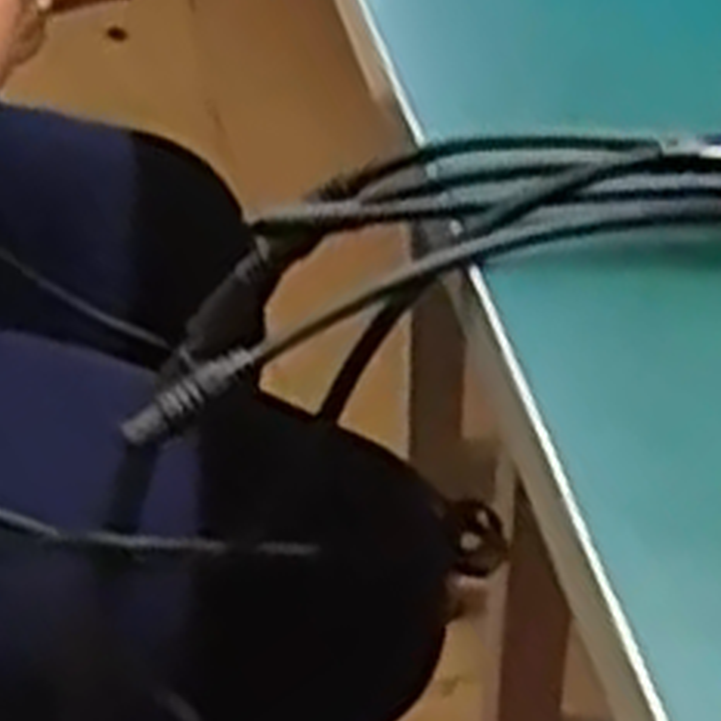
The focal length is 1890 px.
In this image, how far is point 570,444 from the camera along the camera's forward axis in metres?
0.39

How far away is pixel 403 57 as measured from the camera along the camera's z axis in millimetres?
1212

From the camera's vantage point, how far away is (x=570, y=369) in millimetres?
418

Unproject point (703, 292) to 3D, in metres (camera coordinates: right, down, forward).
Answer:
(0.081, -0.016, 0.447)

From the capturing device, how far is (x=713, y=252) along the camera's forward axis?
18.08 inches

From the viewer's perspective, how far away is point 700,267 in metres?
0.46

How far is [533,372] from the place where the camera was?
41.1 cm

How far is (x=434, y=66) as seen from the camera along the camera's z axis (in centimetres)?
118.7

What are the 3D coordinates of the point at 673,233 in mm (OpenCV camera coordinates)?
(76, -31, 458)

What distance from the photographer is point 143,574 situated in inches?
22.71

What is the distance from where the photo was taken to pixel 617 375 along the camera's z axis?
0.42 metres

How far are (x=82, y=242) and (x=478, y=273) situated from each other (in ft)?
1.54

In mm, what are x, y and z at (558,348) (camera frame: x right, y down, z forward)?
(45, -3, 427)
